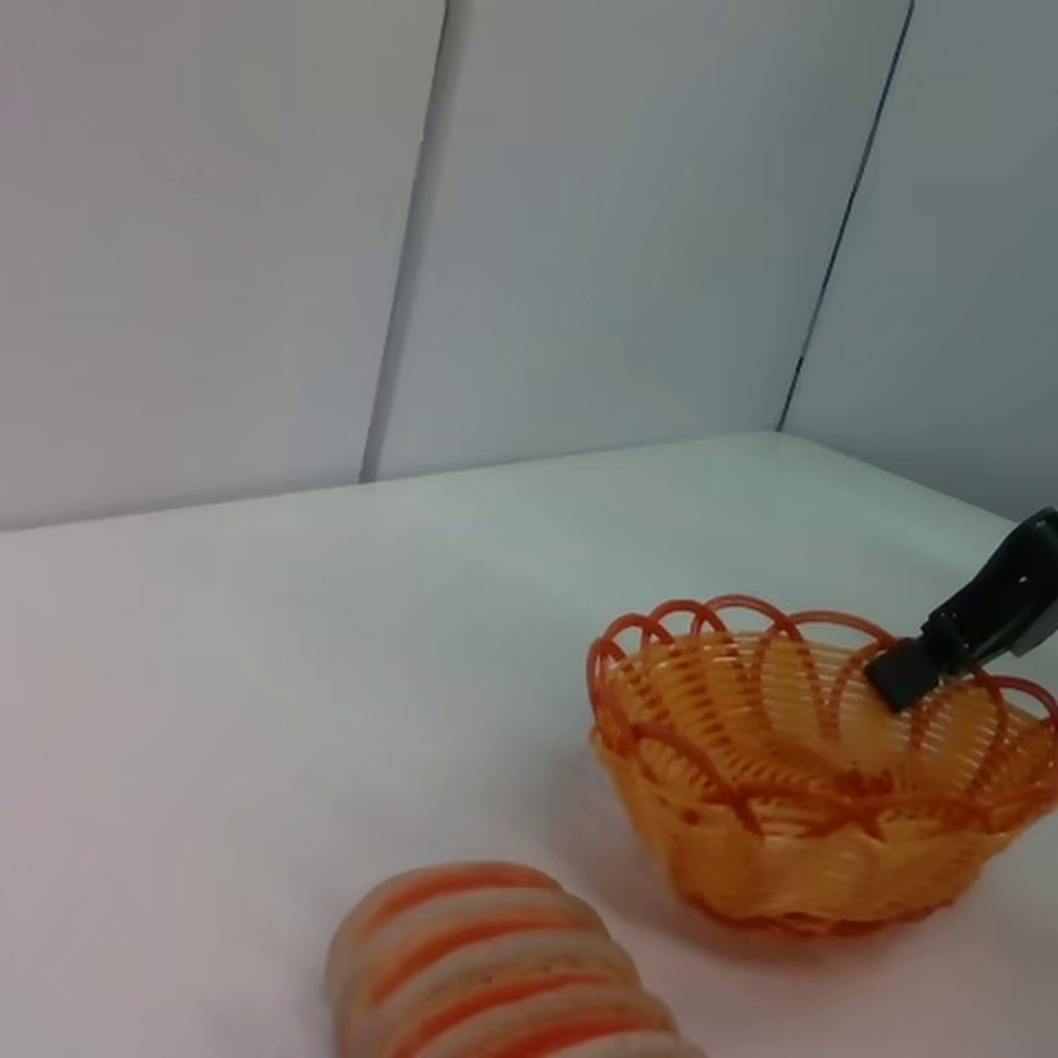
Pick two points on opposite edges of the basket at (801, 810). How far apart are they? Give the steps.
Physical span: about 12.3 cm
Edge pixels: (592, 734), (1041, 815)
Apparent span = sqrt((1041 - 592)^2 + (815 - 734)^2) = 456 px
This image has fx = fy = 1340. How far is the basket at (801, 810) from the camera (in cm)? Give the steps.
Depth = focal length * physical span / apparent span = 1340 * 12.3 / 456 = 36.1 cm
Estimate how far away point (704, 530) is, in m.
0.678
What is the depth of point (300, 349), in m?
0.552
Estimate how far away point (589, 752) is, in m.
0.425
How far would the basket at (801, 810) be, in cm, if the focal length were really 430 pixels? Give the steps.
Depth = focal length * physical span / apparent span = 430 * 12.3 / 456 = 11.6 cm
